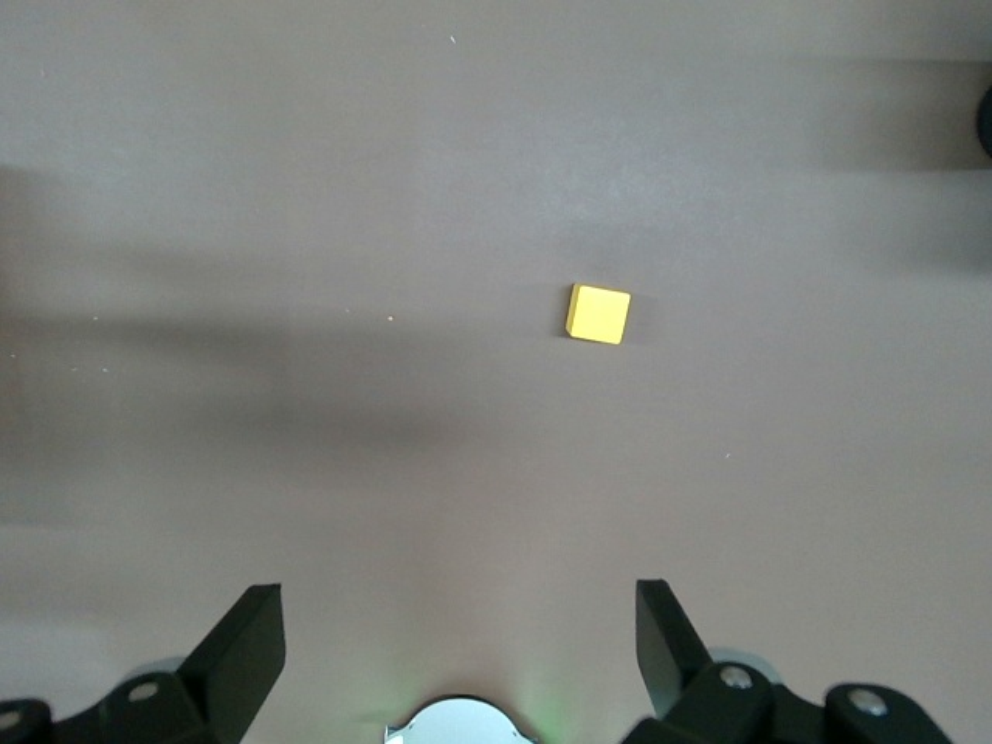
The width across the cube works out to 2.2 inches.
The cube lies at roughly 22.8 inches from the camera.
